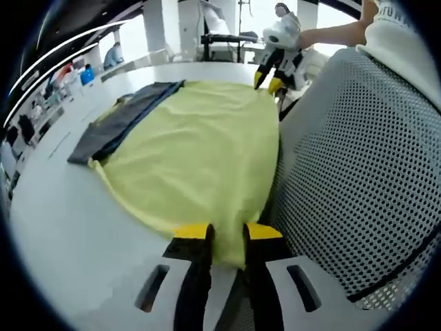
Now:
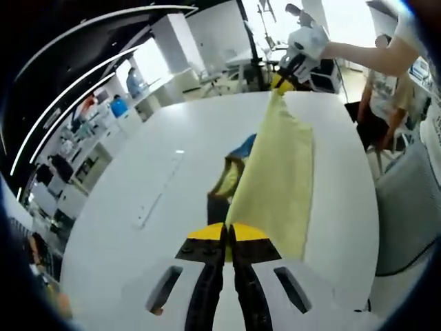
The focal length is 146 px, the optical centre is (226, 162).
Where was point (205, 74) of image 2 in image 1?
[177, 58]
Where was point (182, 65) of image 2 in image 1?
[159, 45]
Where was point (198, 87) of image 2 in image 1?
hidden
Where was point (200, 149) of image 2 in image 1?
[113, 97]
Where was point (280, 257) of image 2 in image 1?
on the gripper
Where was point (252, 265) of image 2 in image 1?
on the gripper
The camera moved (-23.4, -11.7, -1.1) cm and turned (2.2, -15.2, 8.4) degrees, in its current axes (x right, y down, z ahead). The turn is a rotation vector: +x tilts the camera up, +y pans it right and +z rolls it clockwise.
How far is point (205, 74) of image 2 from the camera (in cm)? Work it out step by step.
Same point in image 1: (177, 58)
Lens distortion: too large to triangulate
Depth ≈ 291.4 cm
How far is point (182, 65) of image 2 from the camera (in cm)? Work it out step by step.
Same point in image 1: (159, 45)
Lens distortion: too large to triangulate
Depth ≈ 311.6 cm
